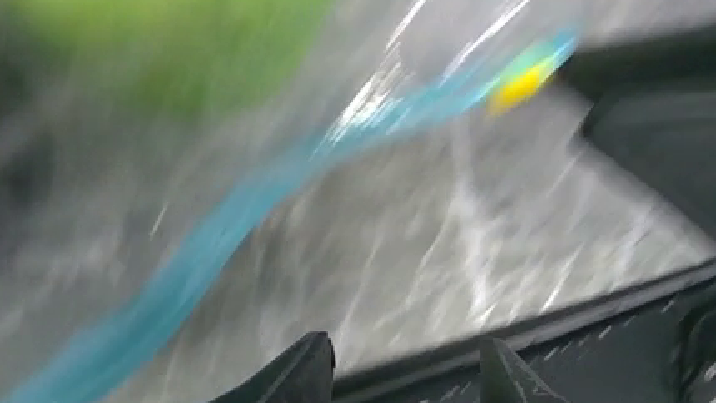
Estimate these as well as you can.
1. On a round trip from its current spot to the teal-blue zip strip and back, does the gripper's return leg head left in the camera view?
no
2. For someone standing in front of the camera and facing it, is the teal-blue zip strip to their left or right?
right
